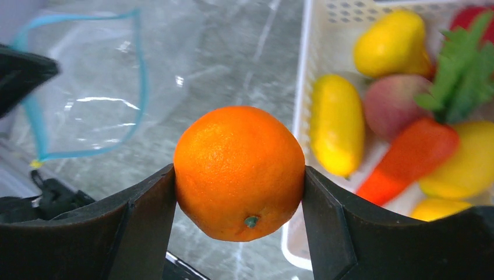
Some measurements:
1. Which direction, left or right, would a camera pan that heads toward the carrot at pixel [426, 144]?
right
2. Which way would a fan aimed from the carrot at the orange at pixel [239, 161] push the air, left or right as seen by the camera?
left
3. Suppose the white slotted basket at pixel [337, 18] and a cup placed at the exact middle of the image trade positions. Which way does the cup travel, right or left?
right
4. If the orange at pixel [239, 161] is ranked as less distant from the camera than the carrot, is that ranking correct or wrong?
correct
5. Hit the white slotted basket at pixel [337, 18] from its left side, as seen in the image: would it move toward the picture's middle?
no
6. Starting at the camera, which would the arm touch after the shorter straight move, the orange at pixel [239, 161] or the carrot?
the orange
